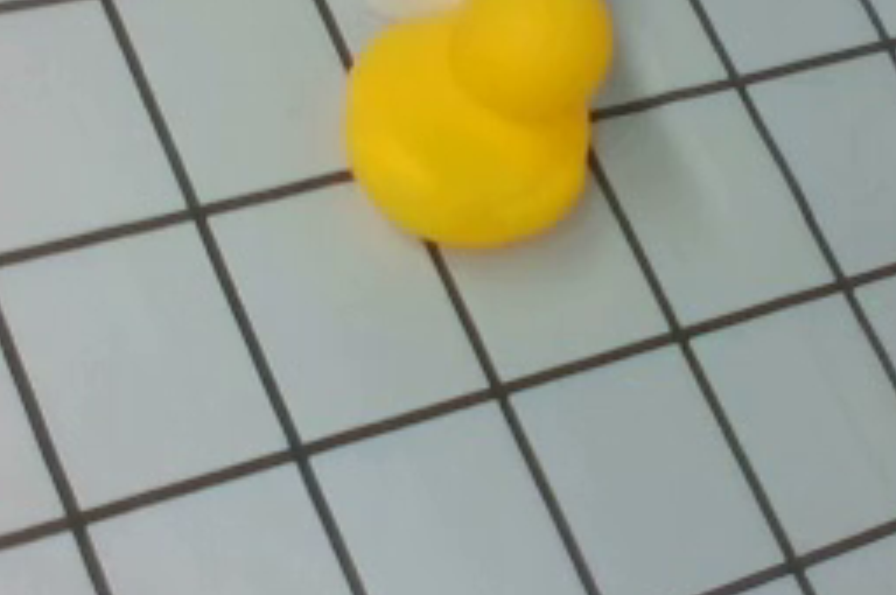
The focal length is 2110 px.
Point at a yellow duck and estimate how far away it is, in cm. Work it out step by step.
Pixel: (467, 99)
Opposite edges: (351, 74), (585, 122)
Size in the image = √((585 - 351)² + (122 - 74)²) = 239 px
Physical size ≈ 4.4 cm
Depth = focal length × physical size / size in the image = 2110 × 4.4 / 239 = 38.8 cm
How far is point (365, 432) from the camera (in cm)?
37.1
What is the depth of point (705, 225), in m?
0.416
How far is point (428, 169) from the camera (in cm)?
38.0
